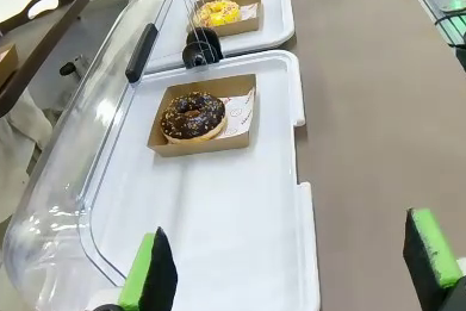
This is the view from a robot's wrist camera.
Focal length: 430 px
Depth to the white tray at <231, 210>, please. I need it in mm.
~484 mm

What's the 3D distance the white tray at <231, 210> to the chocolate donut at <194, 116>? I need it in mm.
~158 mm

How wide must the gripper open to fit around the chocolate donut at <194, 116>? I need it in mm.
~90 mm

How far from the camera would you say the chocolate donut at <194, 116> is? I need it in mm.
~589 mm

